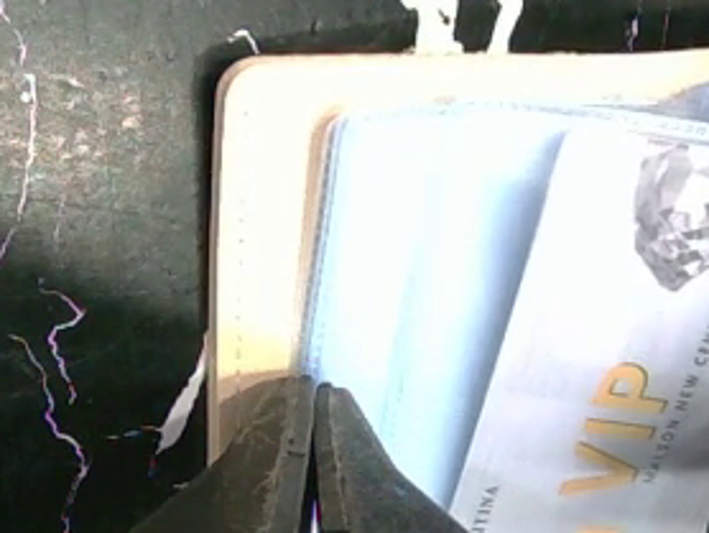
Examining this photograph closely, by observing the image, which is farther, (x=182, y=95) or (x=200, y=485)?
(x=182, y=95)

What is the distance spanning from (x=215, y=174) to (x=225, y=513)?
5.2 cm

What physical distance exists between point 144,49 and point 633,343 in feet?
0.286

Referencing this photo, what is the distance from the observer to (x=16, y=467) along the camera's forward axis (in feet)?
0.418

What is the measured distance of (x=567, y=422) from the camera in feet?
0.536

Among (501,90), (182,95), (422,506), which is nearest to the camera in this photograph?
(422,506)

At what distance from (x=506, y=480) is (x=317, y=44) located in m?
0.080

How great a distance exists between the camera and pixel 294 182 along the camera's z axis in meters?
0.136

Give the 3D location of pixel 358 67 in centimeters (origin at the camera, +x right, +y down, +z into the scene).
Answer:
(0.0, -2.7, 13.4)

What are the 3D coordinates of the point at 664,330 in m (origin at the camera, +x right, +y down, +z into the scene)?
(0.048, 0.010, 0.157)

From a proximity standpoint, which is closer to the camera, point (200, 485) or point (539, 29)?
point (200, 485)

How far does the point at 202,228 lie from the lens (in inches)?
5.26

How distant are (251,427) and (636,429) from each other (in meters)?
0.075

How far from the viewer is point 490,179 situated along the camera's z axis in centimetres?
14.7

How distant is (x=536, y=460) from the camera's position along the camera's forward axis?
0.167 metres

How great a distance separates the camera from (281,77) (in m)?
0.129

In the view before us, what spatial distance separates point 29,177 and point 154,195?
0.017 metres

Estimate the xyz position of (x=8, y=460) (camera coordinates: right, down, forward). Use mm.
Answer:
(-44, 25, 126)

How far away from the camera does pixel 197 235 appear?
0.438 ft

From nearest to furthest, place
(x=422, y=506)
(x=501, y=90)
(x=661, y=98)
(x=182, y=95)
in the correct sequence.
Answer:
(x=422, y=506)
(x=182, y=95)
(x=501, y=90)
(x=661, y=98)

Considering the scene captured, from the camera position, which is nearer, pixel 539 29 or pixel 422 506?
pixel 422 506

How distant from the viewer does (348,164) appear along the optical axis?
137mm
